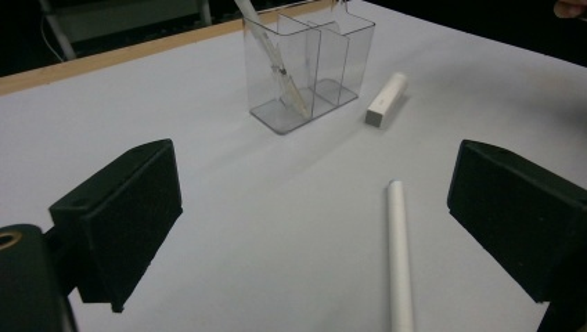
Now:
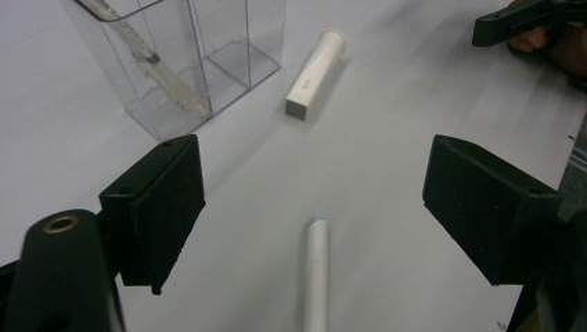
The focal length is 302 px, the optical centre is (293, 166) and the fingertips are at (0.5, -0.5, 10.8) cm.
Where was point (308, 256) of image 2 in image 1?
[389, 203]
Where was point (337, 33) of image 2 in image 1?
[402, 75]
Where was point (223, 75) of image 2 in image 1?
[318, 98]
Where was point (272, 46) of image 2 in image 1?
[355, 82]
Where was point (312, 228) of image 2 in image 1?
[391, 185]
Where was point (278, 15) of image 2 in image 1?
[363, 59]
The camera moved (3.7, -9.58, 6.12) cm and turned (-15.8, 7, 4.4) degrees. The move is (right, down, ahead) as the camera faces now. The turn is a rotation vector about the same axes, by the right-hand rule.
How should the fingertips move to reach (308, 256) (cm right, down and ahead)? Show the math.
Same point in image 1: (389, 203)
Lens distortion: small
With the camera's turn undone = (389, 203) rotated by (15.8, -7, -4.4) degrees = (349, 113)
Disparity in y = 113 - 256 = -143 px
Pixels from centre = 113 - 166 = -53 px
Depth = (focal length * move down - pixels from centre * move ahead) / disparity = (302 * (-9.58) - (-53) * 6.12) / (-143) = (-2893.16 - (-324.36)) / (-143) = -2568.8 / (-143) = 18.0 cm
Right of the camera = (x - centre x) * depth / focal length = (308 - 293) * 18.0 / 302 = 0.9 cm
Down from the camera = (y - centre y) * depth / focal length = (256 - 166) * 18.0 / 302 = 5.4 cm
From the fingertips = (right, down, depth) - fingertips = (0.9, 5.4, 18.0) - (0.5, -0.5, 10.8) = (0.4, 5.9, 7.2) cm
Would the fingertips close on that exact spot? no
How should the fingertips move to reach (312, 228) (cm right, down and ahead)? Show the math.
Same point in image 1: (391, 185)
Lens distortion: small
With the camera's turn undone = (391, 185) rotated by (15.8, -7, -4.4) degrees = (351, 95)
Disparity in y = 95 - 228 = -133 px
Pixels from centre = 95 - 166 = -71 px
Depth = (focal length * move down - pixels from centre * move ahead) / disparity = (302 * (-9.58) - (-71) * 6.12) / (-133) = (-2893.16 - (-434.52)) / (-133) = -2458.64 / (-133) = 18.5 cm
Right of the camera = (x - centre x) * depth / focal length = (312 - 293) * 18.5 / 302 = 1.2 cm
Down from the camera = (y - centre y) * depth / focal length = (228 - 166) * 18.5 / 302 = 3.8 cm
From the fingertips = (right, down, depth) - fingertips = (1.2, 3.8, 18.5) - (0.5, -0.5, 10.8) = (0.7, 4.3, 7.7) cm
Would the fingertips close on that exact spot? no
